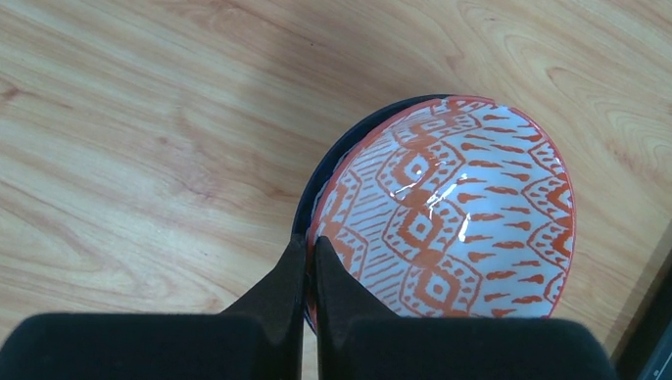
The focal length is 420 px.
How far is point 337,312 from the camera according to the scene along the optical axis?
0.080m

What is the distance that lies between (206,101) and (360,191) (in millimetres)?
92

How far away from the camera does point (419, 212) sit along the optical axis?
0.168m

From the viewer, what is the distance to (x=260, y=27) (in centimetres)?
19.6

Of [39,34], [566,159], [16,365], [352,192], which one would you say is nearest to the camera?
[16,365]

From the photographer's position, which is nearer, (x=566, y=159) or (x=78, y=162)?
(x=78, y=162)

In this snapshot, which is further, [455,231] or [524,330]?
[455,231]

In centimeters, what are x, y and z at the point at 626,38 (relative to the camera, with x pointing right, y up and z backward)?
(15.9, 8.3, -23.8)

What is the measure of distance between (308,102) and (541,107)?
128 millimetres

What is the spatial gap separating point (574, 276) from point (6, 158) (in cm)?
31.0

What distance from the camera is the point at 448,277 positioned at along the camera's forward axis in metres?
0.173

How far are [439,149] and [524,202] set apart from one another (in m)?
0.041

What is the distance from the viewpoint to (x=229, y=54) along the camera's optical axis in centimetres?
19.5

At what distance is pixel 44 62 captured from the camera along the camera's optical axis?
178 mm

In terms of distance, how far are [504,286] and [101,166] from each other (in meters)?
0.185

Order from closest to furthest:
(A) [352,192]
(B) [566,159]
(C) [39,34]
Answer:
1. (A) [352,192]
2. (C) [39,34]
3. (B) [566,159]

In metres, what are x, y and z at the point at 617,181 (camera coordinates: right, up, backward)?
(0.164, 0.005, -0.254)

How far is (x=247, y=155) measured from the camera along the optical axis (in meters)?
0.205

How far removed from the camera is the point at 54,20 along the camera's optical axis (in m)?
0.176

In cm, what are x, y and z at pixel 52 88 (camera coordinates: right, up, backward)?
(-12.7, 4.5, -18.1)

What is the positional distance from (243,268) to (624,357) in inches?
9.64

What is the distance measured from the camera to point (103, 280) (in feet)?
0.660

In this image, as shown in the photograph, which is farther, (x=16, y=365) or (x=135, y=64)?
(x=135, y=64)
